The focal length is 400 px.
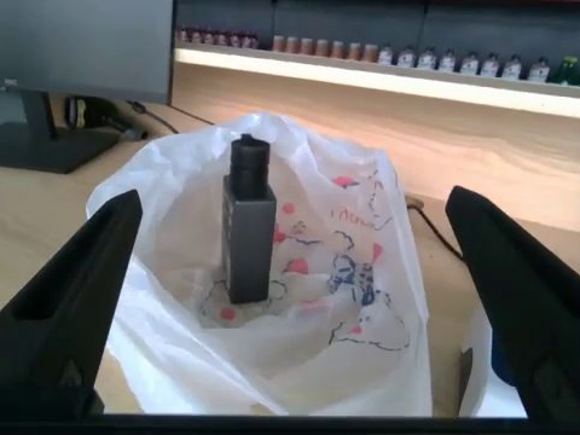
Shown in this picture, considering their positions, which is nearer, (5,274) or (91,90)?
(5,274)

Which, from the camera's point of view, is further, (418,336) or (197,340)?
(418,336)

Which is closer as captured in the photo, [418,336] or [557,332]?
[557,332]

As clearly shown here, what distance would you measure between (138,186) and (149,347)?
0.384 ft

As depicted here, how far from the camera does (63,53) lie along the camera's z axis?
0.574m

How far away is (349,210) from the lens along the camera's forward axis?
44.6 cm

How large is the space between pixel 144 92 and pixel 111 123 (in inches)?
8.66

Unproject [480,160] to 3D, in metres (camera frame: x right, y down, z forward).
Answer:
(0.263, -0.080, 0.566)

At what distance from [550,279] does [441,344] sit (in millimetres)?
277

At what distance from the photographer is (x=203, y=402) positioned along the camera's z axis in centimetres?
18.9

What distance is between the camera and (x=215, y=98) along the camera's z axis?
69.2 centimetres

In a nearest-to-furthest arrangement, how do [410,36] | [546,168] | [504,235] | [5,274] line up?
[504,235] → [5,274] → [546,168] → [410,36]

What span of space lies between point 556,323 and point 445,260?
40.1 cm

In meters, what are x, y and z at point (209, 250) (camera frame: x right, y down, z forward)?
(-0.084, 0.035, 0.409)

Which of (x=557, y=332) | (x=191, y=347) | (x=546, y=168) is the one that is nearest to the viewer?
(x=557, y=332)

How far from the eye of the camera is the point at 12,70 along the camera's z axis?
1.940 ft

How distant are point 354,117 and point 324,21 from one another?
61.09 inches

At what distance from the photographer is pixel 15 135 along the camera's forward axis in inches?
26.24

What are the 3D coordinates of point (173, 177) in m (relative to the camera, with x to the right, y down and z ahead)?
(-0.087, -0.030, 0.291)

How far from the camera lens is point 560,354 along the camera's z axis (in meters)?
0.079

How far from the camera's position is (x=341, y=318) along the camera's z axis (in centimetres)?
32.6

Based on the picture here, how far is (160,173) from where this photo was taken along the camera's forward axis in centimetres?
28.0

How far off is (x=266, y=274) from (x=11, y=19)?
0.583 metres
